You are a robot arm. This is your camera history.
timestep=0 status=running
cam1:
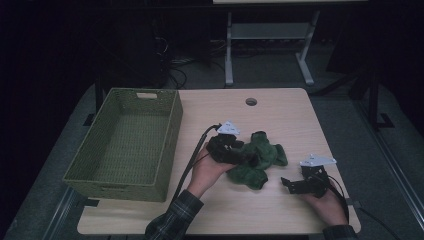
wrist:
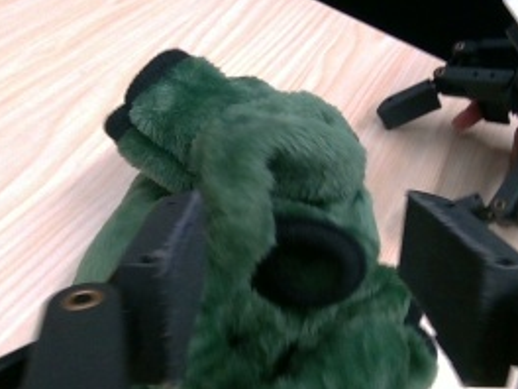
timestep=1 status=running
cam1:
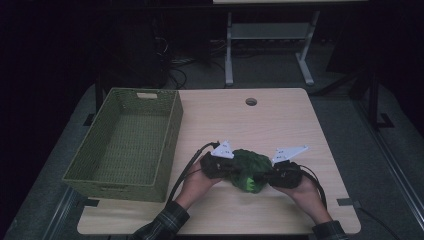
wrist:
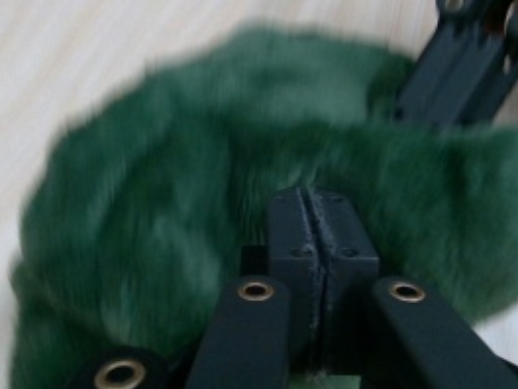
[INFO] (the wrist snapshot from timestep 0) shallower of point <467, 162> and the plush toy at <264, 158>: the plush toy at <264, 158>
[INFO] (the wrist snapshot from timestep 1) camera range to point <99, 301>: 3.7 in
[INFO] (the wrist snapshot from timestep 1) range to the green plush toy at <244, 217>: 3.9 in
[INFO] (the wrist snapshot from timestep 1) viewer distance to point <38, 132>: 7.6 in
